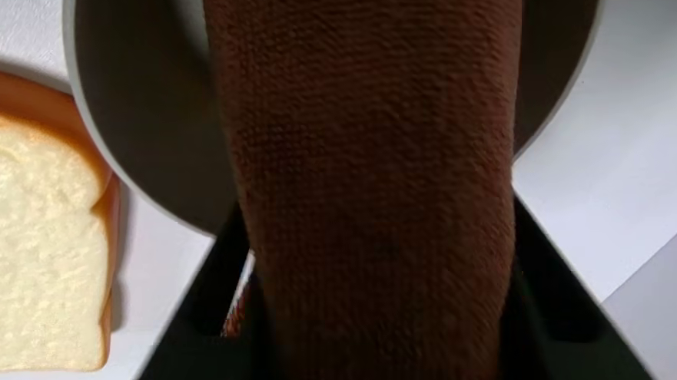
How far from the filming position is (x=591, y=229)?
1.080 ft

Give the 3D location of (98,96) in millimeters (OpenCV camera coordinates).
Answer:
(-50, -20, 104)

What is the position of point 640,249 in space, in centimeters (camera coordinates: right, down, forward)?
(22.1, 4.4, 36.7)

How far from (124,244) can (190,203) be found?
0.096m

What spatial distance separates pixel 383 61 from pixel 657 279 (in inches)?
14.42

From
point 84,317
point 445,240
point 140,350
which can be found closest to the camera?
point 445,240

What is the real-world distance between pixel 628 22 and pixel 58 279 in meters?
0.255

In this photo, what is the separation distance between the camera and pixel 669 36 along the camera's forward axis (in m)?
0.235

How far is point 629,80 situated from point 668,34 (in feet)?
0.081

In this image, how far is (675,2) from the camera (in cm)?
22.0

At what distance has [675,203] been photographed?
0.336 m

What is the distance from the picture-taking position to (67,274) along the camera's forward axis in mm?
182

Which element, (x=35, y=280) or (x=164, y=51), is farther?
(x=35, y=280)

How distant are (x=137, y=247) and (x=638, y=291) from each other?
0.347 m

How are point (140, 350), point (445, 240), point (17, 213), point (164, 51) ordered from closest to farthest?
point (445, 240) < point (164, 51) < point (17, 213) < point (140, 350)

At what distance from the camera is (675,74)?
0.255m

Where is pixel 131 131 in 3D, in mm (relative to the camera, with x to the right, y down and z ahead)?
(-49, -14, 117)

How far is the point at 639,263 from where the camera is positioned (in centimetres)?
37.3

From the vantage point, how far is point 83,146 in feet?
0.504

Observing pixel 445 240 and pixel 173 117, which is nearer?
pixel 445 240

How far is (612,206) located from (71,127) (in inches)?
12.16

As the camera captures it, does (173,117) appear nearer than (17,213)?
Yes

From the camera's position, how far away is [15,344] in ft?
0.647
